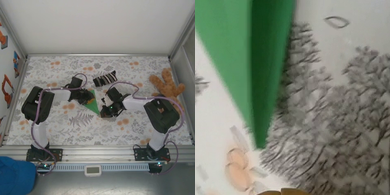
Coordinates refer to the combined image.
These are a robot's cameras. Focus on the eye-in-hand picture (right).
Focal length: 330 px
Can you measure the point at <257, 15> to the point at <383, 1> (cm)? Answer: They're about 3 centimeters apart.
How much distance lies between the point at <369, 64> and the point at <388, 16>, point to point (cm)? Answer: Looks like 1 centimeter.
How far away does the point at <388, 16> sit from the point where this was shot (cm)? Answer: Somewhere near 7 centimeters.
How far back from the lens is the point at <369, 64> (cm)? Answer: The depth is 8 centimeters.
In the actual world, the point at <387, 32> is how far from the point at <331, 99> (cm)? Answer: Somewhere around 2 centimeters.
